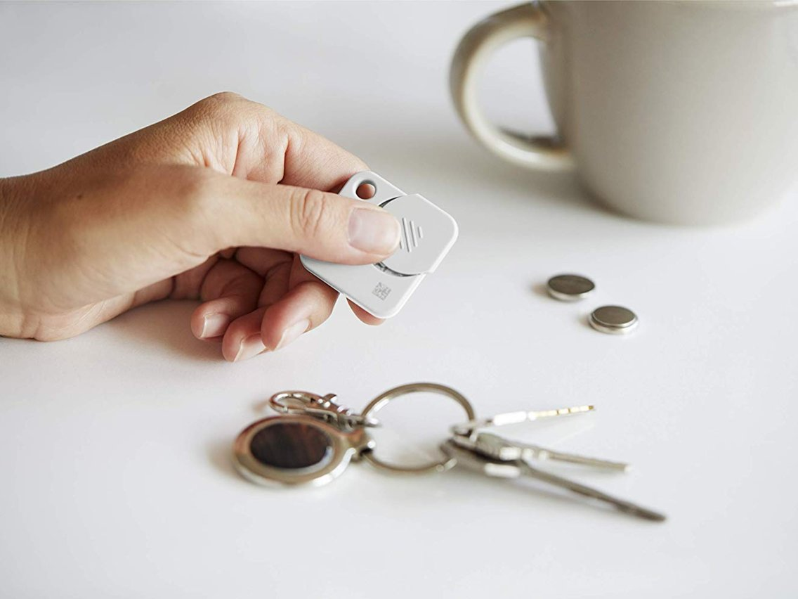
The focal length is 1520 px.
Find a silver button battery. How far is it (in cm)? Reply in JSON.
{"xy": [569, 287], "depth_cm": 50.3}
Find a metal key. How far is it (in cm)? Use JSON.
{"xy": [541, 476], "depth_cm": 40.6}
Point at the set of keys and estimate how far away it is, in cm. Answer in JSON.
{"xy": [348, 440], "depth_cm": 42.1}
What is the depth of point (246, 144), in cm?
48.6
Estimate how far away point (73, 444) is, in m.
0.426
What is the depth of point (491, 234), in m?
0.545
